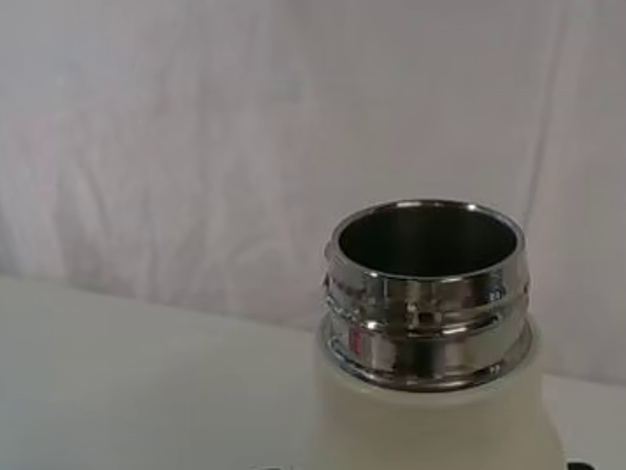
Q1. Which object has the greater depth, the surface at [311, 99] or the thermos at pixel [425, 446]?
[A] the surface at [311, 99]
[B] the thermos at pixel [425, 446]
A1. [A] the surface at [311, 99]

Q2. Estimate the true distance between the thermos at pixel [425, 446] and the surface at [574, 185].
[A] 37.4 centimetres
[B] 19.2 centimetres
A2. [A] 37.4 centimetres

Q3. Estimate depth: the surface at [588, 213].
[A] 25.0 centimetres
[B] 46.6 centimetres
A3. [B] 46.6 centimetres

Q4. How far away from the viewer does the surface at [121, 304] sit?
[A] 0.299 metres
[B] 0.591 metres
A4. [B] 0.591 metres

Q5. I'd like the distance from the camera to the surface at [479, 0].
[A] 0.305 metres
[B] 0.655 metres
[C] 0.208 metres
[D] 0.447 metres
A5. [D] 0.447 metres

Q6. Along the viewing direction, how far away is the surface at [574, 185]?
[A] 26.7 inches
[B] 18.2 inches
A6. [B] 18.2 inches

